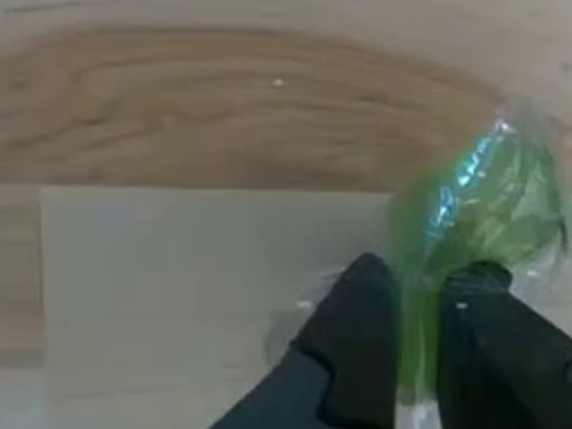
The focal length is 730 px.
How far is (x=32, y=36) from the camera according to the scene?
89 millimetres

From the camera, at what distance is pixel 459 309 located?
8.7 cm

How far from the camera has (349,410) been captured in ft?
0.209

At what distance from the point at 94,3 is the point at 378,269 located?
1.98 inches

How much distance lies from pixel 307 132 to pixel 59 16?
0.034m

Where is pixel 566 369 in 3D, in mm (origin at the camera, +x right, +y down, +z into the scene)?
(28, 15, 70)

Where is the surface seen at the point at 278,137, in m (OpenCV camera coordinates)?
(-0.001, -0.011, 0.099)

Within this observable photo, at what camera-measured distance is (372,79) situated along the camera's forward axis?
0.098 m

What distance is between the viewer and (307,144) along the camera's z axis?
0.329 ft

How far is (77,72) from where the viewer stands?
0.301ft

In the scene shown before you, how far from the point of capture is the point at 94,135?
9.5 centimetres

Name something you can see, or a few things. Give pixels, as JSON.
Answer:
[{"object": "green candy", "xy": [490, 206]}]

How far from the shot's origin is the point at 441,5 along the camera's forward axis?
0.311ft

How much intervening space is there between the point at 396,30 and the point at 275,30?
1.6 cm
